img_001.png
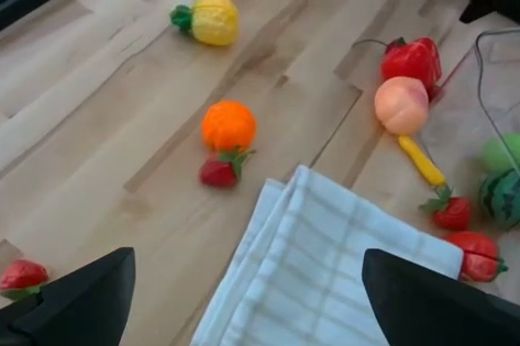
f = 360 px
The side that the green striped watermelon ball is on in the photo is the right.
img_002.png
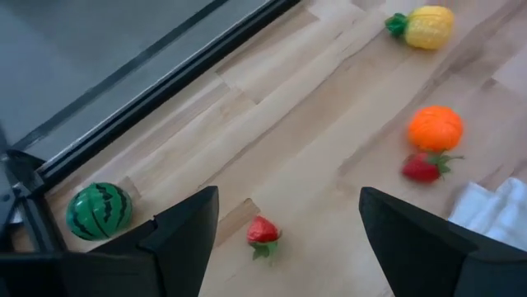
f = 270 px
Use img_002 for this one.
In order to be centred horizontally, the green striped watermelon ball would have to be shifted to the right.
